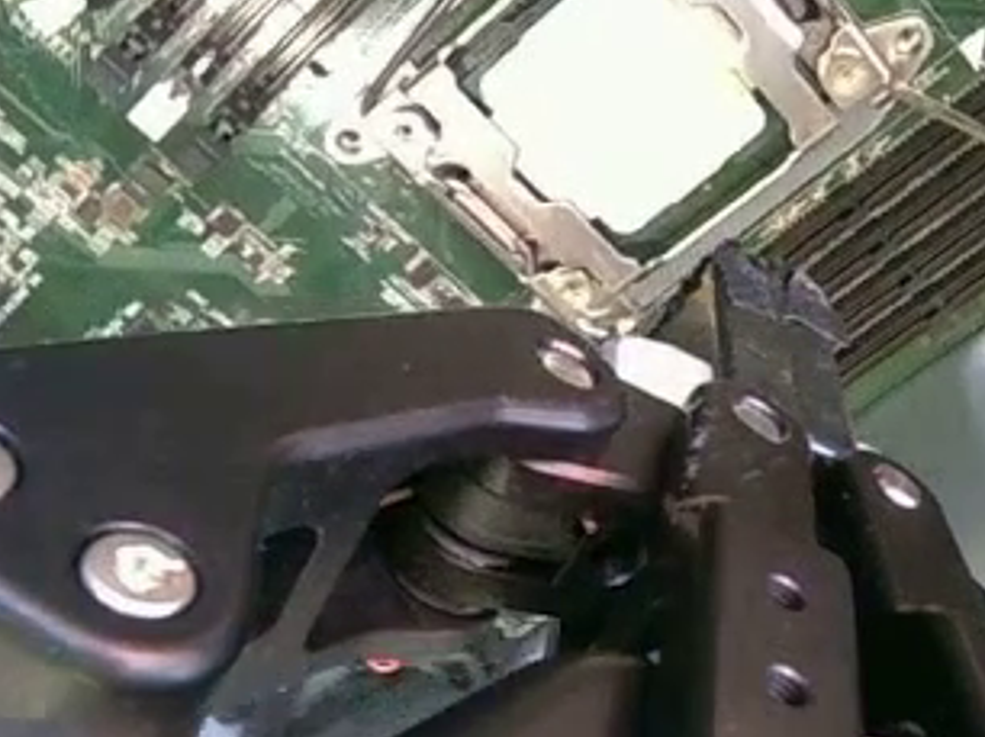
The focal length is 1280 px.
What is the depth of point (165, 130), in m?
0.228
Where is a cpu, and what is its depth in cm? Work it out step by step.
Pixel: (622, 94)
Edge pixels: (556, 6), (699, 205)
Span in pixels = √((699 − 556)² + (205 − 6)²) = 245 px
Real span ≈ 4.7 cm
Depth = focal length × real span ÷ span in pixels = 1280 × 4.7 ÷ 245 = 24.6 cm
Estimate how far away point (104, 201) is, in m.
0.255
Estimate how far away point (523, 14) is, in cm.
23.1
